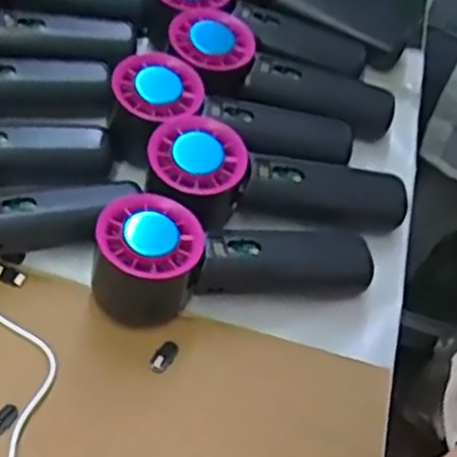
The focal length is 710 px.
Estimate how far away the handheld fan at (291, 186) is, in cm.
43.1
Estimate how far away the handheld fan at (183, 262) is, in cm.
41.7
